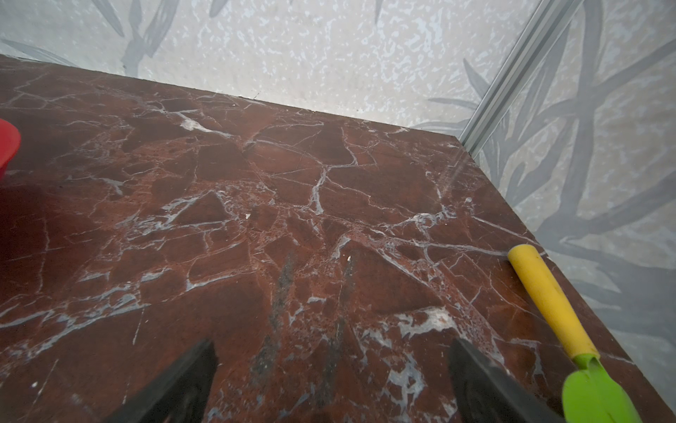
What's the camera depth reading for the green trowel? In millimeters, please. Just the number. 202
